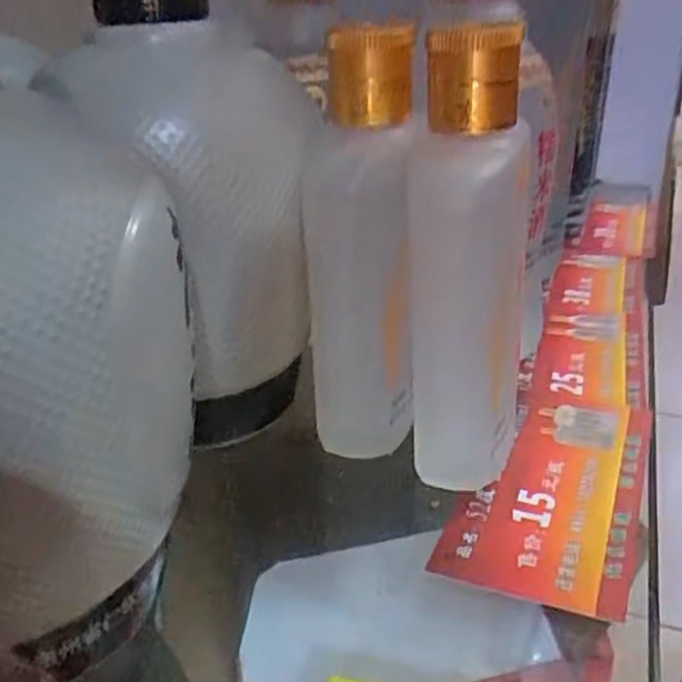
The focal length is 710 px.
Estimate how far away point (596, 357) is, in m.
0.289
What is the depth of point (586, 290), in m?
0.351
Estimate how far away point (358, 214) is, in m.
0.193
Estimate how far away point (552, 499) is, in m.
0.218
